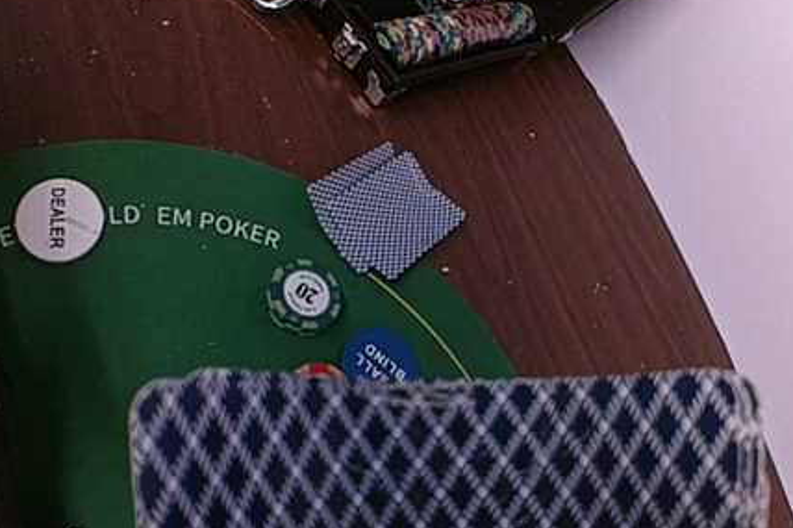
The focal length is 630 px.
Tell me if the green chip at 304,297 would slide into a 2 cm opening without touching the sides. Return a boolean. false
Compute the norm of the vector from the white dealer disc at 60,217 to the green chip at 304,297. (Unit: cm) Roughly is fine. 14
